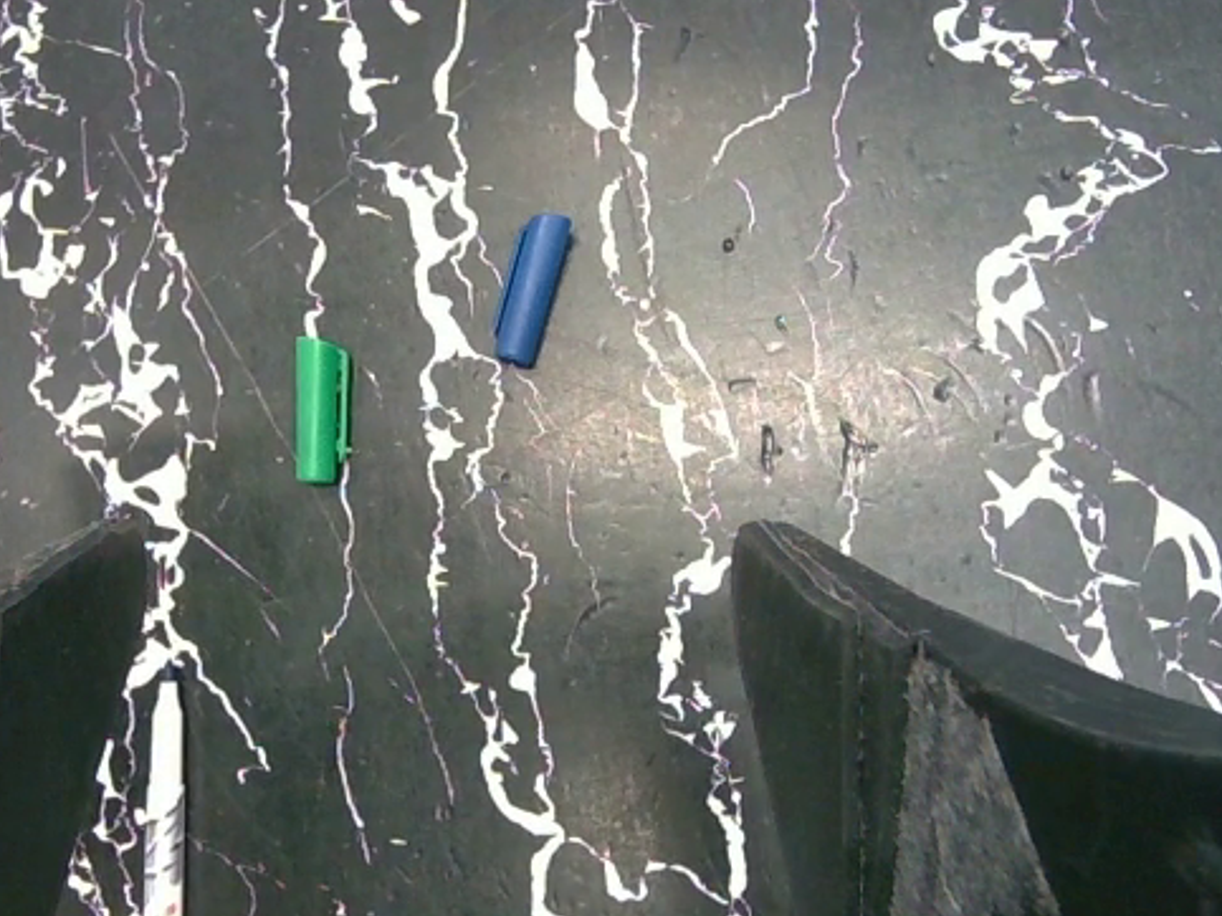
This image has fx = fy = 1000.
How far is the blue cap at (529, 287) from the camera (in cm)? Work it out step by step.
Physical size ≈ 4.2 cm
Opposite edges: (509, 360), (551, 214)
Size in the image = √((551 - 509)² + (360 - 214)²) = 152 px
Depth = focal length × physical size / size in the image = 1000 × 4.2 / 152 = 27.6 cm
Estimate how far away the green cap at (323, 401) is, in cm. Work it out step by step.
Physical size ≈ 4.0 cm
Opposite edges: (323, 340), (323, 482)
Size in the image = 482 - 340 = 142 px
Depth = focal length × physical size / size in the image = 1000 × 4.0 / 142 = 28.2 cm
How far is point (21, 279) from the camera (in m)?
0.320
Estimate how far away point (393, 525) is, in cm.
28.4
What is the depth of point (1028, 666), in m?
0.089
